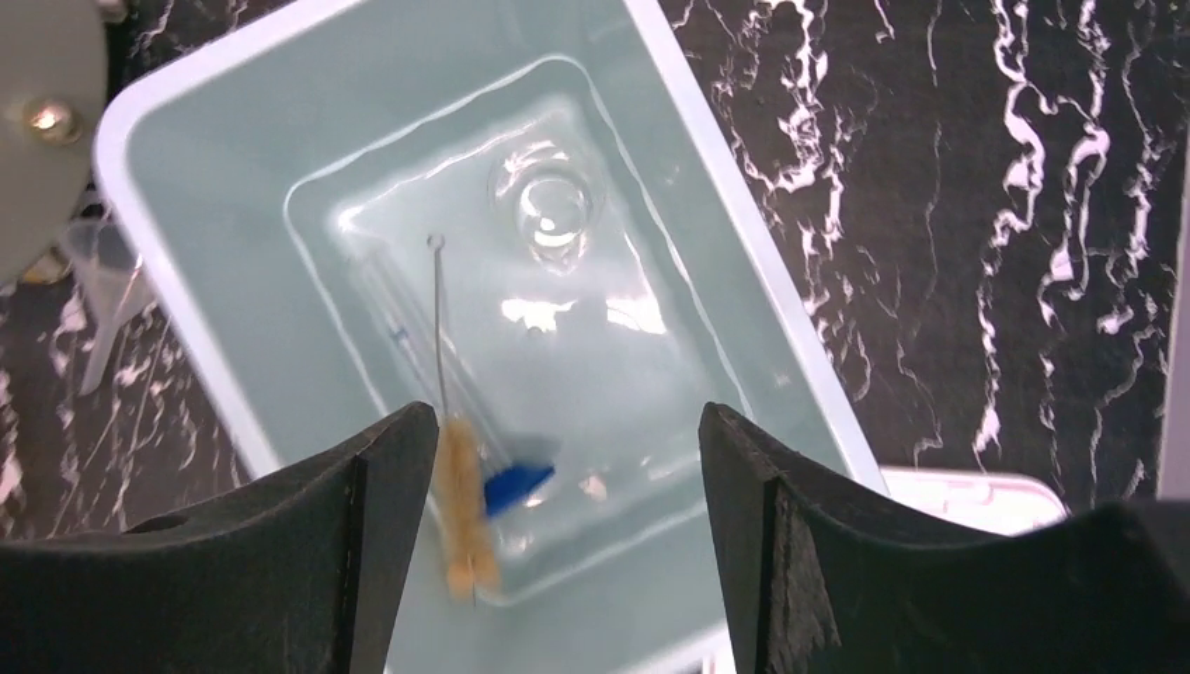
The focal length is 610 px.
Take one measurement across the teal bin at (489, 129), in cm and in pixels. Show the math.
Actual size ≈ 21.3 cm
Edges: (244, 458), (754, 202)
Size in pixels = √((754 - 244)² + (458 - 202)²) = 571 px
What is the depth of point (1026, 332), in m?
0.374
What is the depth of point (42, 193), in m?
0.316
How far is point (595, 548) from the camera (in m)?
0.347
